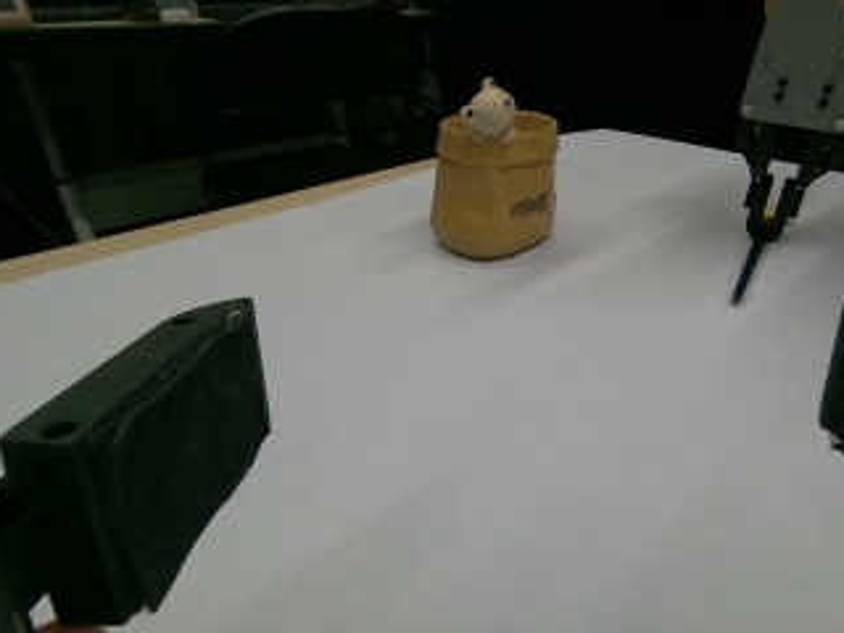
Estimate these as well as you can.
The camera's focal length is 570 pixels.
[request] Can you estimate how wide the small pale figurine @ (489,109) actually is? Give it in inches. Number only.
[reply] 1.1
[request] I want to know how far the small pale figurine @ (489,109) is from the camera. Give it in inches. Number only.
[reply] 12.4
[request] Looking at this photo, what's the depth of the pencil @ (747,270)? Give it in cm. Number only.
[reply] 35.2
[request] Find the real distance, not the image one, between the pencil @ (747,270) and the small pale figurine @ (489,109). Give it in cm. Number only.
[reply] 18.4
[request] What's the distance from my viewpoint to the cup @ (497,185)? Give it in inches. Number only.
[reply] 13.5
